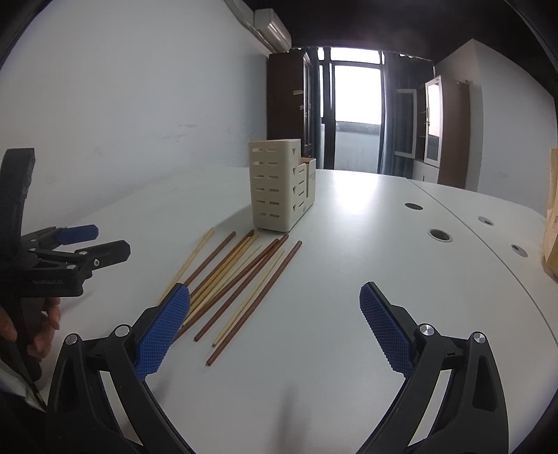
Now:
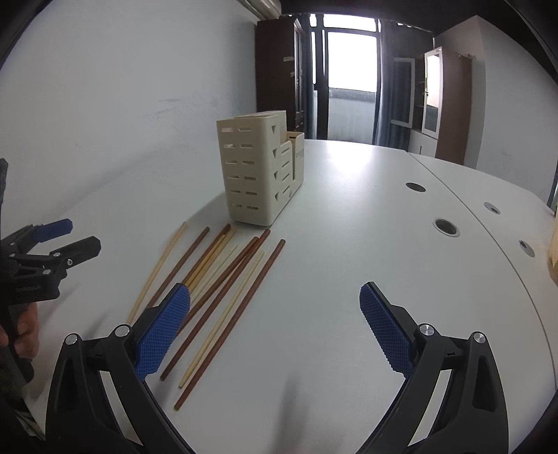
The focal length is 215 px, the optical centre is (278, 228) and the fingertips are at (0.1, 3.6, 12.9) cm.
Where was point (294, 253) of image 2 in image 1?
[306, 257]
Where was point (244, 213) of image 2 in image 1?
[267, 220]
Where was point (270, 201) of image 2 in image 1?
[289, 211]
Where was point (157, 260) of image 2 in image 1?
[188, 255]
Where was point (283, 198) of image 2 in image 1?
[298, 211]
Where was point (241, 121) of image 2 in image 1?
[269, 143]
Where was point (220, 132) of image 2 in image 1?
[251, 151]
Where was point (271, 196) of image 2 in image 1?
[290, 206]
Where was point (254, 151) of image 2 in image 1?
[278, 167]
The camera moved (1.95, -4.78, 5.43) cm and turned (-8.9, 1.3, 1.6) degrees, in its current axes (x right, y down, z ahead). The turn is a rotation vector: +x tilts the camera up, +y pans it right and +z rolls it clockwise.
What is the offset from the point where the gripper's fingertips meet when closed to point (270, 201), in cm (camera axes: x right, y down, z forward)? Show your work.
Same point in image 1: (289, 211)
Lens distortion: small
Corrected for the turn = (289, 211) rotated by (8.9, -1.3, -1.6) degrees = (283, 176)
Parallax in y = 176 - 201 = -25 px
Pixels from centre = 176 - 228 = -52 px
Depth = (focal length * move down - pixels from centre * move ahead) / parallax = (215 * (-4.78) - (-52) * 5.43) / (-25) = (-1027.7 - (-282.36)) / (-25) = -745.34 / (-25) = 29.8 cm
Right of the camera = (x - centre x) * depth / focal length = (270 - 278) * 29.8 / 215 = -1.1 cm
Down from the camera = (y - centre y) * depth / focal length = (201 - 228) * 29.8 / 215 = -3.7 cm
From the fingertips = (right, down, depth) - fingertips = (-1.1, -3.7, 29.8) - (0.1, 3.6, 12.9) = (-1.2, -7.3, 16.9) cm
Would closing now pinch that exact spot? no
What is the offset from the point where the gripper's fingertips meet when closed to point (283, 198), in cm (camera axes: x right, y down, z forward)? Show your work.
Same point in image 1: (298, 211)
Lens distortion: small
Corrected for the turn = (298, 211) rotated by (8.9, -1.3, -1.6) degrees = (293, 176)
Parallax in y = 176 - 198 = -22 px
Pixels from centre = 176 - 228 = -52 px
Depth = (focal length * move down - pixels from centre * move ahead) / parallax = (215 * (-4.78) - (-52) * 5.43) / (-22) = (-1027.7 - (-282.36)) / (-22) = -745.34 / (-22) = 33.9 cm
Right of the camera = (x - centre x) * depth / focal length = (283 - 278) * 33.9 / 215 = 0.8 cm
Down from the camera = (y - centre y) * depth / focal length = (198 - 228) * 33.9 / 215 = -4.7 cm
From the fingertips = (right, down, depth) - fingertips = (0.8, -4.7, 33.9) - (0.1, 3.6, 12.9) = (0.7, -8.3, 21.0) cm
Would closing now pinch that exact spot? no
